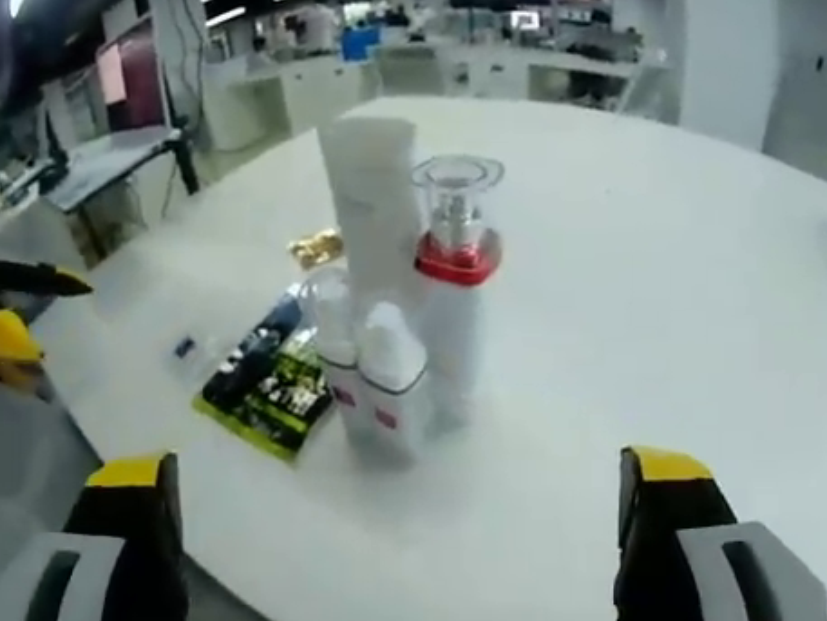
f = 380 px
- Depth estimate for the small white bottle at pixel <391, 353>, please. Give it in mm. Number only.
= 170
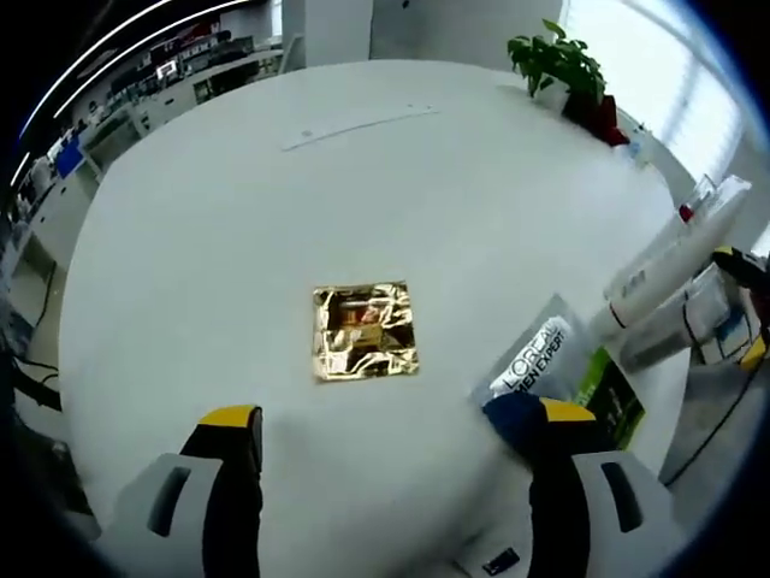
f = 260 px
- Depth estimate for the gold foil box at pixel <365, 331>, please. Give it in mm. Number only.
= 159
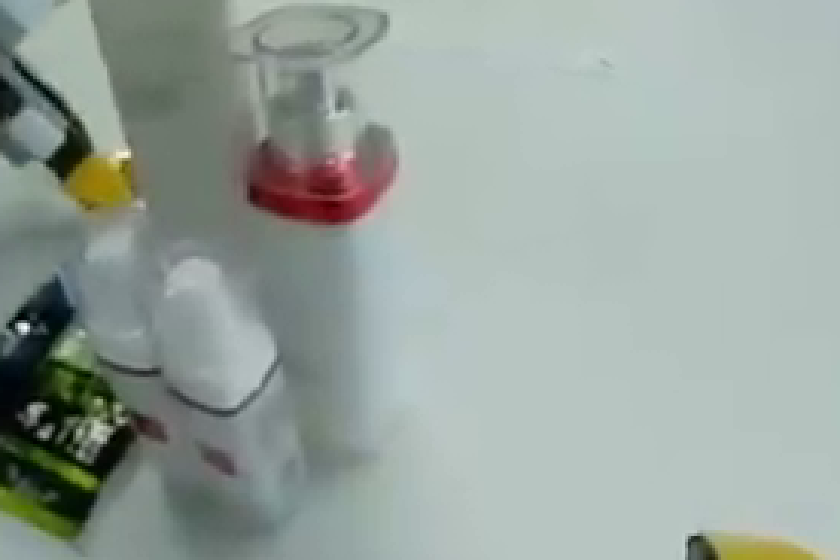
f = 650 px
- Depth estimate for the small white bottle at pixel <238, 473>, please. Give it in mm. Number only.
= 195
